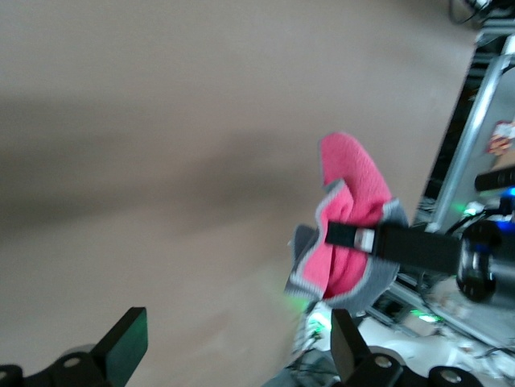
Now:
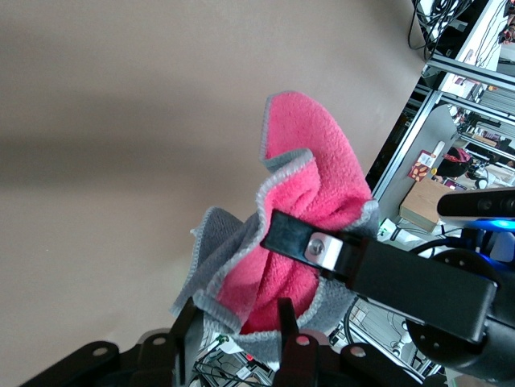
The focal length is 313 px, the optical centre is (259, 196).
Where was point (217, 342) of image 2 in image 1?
[312, 339]
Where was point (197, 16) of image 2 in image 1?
[250, 61]
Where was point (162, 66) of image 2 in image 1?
[230, 106]
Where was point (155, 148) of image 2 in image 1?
[234, 172]
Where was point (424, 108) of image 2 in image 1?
[490, 77]
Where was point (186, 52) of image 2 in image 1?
[246, 91]
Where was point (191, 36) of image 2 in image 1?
[248, 78]
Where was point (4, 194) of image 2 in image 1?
[139, 224]
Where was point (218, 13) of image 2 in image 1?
[266, 53]
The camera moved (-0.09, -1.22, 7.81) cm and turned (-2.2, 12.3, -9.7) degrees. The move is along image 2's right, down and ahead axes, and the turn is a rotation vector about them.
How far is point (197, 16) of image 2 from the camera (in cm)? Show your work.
In image 1: (250, 61)
Lens distortion: small
With the camera's turn undone = (250, 61) rotated by (2.2, -12.3, 9.7) degrees = (206, 38)
Shift in y = 38 − 16 = 22 px
Pixels from centre = 38 − 196 = -158 px
Depth = (focal length × move down − pixels from centre × move ahead) / shift = (313 × (-1.22) − (-158) × 7.81) / 22 = (-381.86 − (-1233.98)) / 22 = 852.12 / 22 = 38.7 cm
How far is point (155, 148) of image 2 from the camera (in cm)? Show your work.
In image 1: (234, 172)
Lens distortion: small
With the camera's turn undone = (234, 172) rotated by (2.2, -12.3, 9.7) degrees = (170, 149)
Shift in x = 170 − 155 = 15 px
Pixels from centre = 170 − 259 = -89 px
Depth = (focal length × move right − pixels from centre × move ahead) / shift = (313 × (-0.09) − (-89) × 7.81) / 15 = (-28.17 − (-695.09)) / 15 = 666.92 / 15 = 44.5 cm
